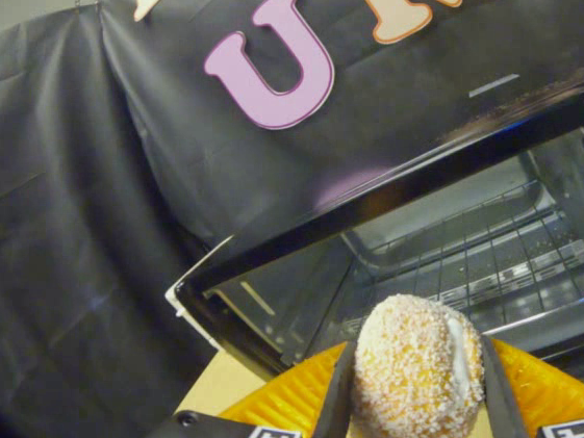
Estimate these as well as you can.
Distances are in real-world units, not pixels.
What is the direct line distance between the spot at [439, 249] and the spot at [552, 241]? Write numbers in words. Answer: Thirteen centimetres
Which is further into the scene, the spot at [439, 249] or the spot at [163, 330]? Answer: The spot at [163, 330]
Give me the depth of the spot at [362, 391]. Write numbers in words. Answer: Eleven centimetres
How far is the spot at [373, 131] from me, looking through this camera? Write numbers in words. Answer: Sixty-two centimetres
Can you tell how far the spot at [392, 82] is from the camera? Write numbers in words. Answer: Fifty-five centimetres
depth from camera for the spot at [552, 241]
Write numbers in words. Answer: Twenty-five centimetres
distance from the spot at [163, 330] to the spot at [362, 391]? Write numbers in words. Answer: Eighty-five centimetres
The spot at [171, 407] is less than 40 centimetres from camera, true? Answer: No
